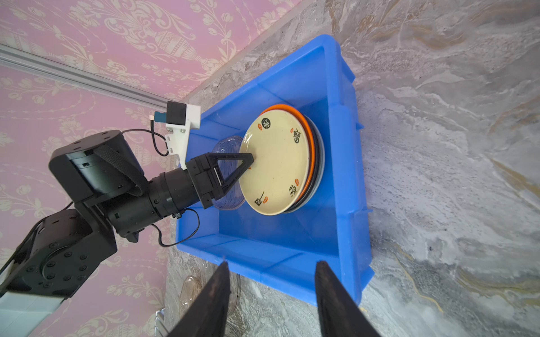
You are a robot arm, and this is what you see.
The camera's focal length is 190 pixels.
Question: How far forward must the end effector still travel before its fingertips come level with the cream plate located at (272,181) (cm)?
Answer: 19.9 cm.

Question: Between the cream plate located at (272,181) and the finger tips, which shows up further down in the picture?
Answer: The finger tips.

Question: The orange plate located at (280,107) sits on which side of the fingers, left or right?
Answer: Right.

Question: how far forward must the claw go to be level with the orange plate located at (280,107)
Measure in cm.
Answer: 23.3 cm.

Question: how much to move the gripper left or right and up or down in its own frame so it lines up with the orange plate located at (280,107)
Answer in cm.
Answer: 1.3 cm right, 3.3 cm up.

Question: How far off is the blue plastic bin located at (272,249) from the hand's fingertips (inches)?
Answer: 8.8 in.

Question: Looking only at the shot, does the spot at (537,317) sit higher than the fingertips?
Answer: No.

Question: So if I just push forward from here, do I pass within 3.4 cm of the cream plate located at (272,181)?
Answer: No.

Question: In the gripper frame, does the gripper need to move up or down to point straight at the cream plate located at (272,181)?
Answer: Down.

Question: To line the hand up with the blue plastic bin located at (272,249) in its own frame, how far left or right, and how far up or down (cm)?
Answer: 0.3 cm right, 16.3 cm down.

